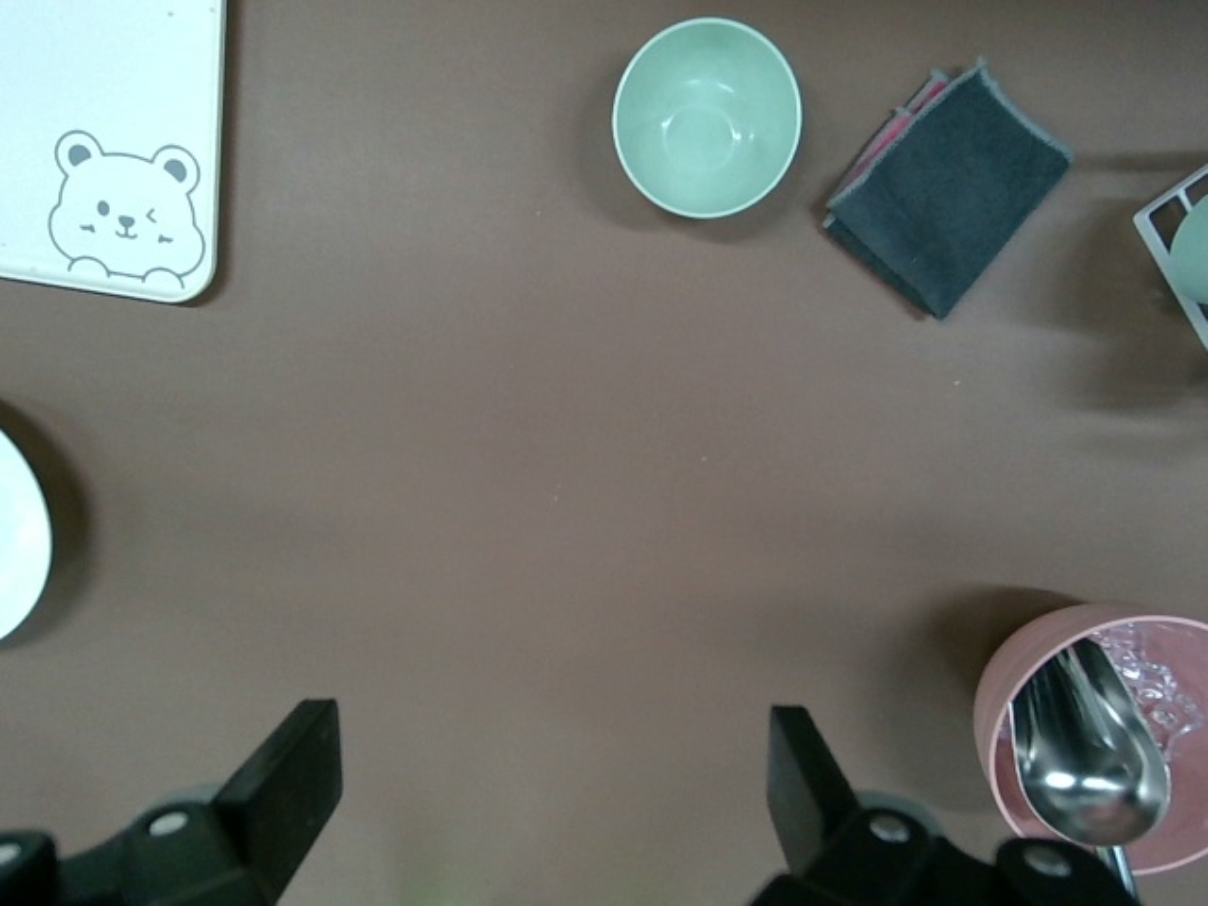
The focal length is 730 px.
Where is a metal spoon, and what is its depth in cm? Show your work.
Position in the image: (1091, 769)
Endpoints: (1034, 811), (1152, 740)
Apparent size = √((1152 - 1034)² + (811 - 740)²) = 138 px
Actual size ≈ 9.9 cm
Depth = focal length × actual size / apparent size = 730 × 9.9 / 138 = 52.4 cm
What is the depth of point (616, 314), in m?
0.539
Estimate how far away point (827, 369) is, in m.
0.543
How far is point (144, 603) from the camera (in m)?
0.592
